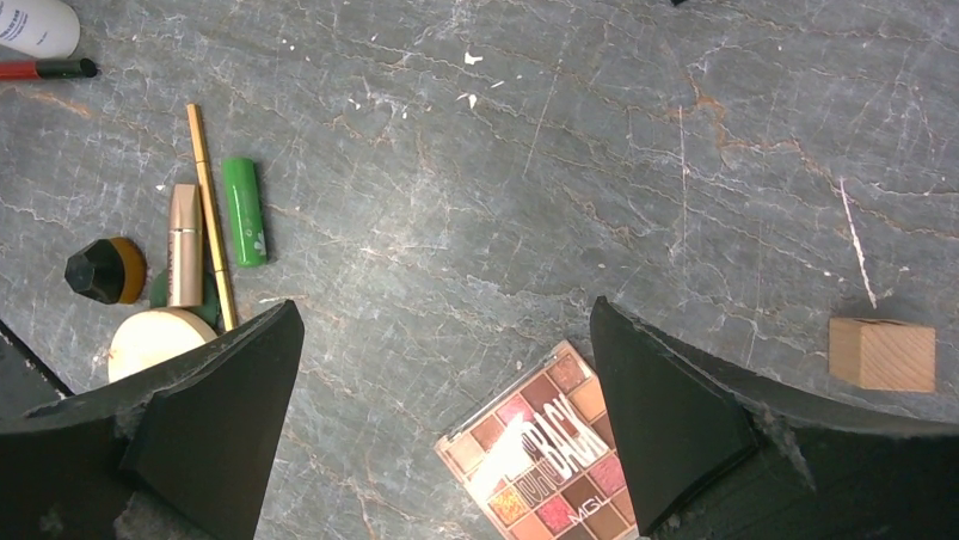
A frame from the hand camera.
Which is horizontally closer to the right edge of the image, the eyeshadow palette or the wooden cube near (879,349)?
The wooden cube.
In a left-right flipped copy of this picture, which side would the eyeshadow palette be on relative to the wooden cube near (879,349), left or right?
Right.
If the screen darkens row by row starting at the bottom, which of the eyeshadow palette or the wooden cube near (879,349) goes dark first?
The eyeshadow palette.
